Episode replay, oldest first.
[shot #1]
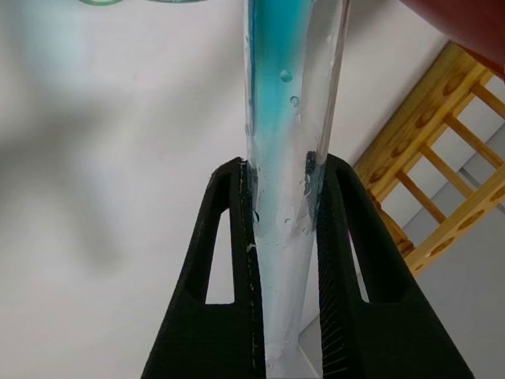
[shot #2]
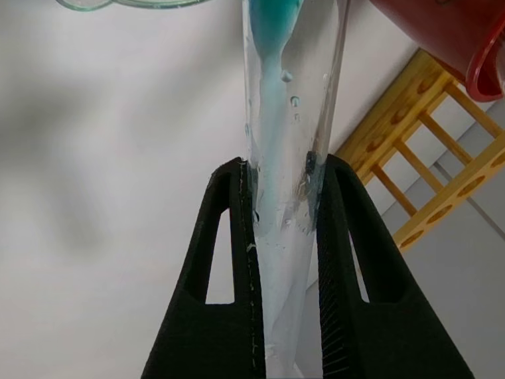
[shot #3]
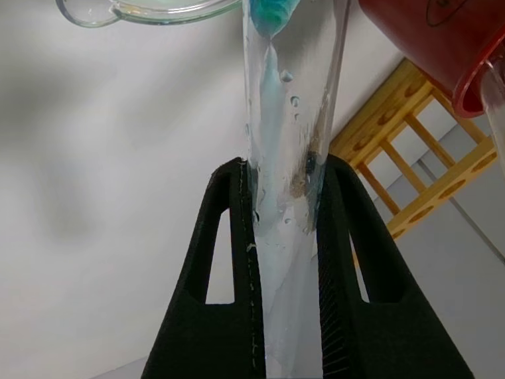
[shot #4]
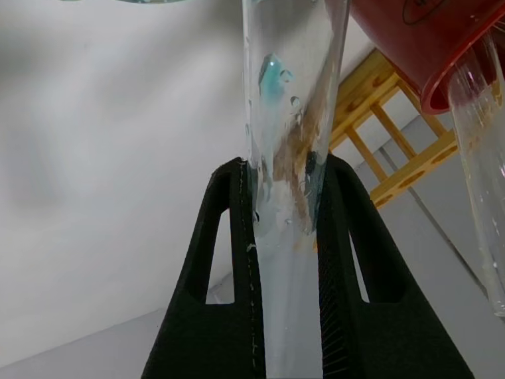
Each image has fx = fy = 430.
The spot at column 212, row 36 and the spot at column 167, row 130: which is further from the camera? The spot at column 167, row 130.
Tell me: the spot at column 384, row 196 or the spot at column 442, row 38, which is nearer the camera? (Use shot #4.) The spot at column 442, row 38.
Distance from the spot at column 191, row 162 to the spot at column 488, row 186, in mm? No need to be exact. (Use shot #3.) Approximately 359 mm.
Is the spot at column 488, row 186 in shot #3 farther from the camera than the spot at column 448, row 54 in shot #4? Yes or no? Yes.
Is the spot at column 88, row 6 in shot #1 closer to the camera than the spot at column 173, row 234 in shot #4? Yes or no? Yes.
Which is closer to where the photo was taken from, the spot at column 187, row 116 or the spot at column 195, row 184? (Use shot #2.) The spot at column 187, row 116.
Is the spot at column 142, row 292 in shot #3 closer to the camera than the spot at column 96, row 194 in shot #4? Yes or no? No.
